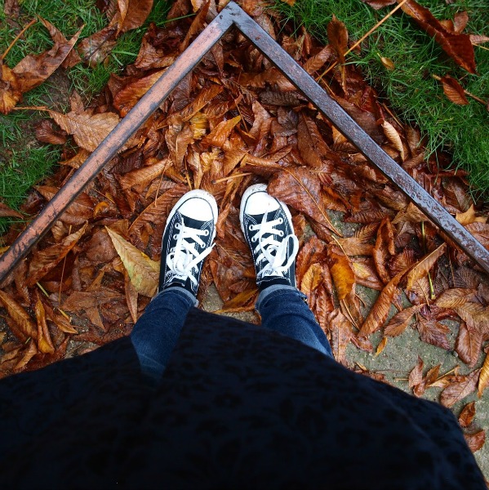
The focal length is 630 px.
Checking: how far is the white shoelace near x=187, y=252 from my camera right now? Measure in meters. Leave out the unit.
1.162
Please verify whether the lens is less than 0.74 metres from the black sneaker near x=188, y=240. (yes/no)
no
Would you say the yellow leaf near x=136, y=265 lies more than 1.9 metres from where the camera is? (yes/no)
no
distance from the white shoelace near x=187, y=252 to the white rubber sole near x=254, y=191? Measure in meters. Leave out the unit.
0.169
